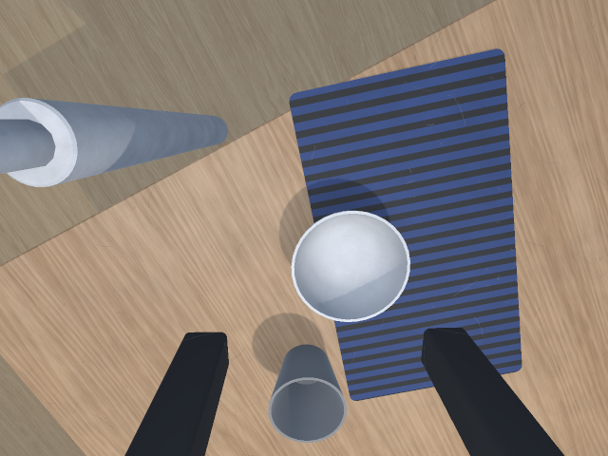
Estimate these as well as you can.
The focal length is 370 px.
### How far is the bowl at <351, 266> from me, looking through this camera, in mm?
439 millimeters

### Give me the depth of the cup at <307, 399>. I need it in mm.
462 millimeters

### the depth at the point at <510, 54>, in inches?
15.1 inches

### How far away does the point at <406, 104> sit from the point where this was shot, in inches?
15.5 inches

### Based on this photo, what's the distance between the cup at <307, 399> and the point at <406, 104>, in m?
0.366 meters

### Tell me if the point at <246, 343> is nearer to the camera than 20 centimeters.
no

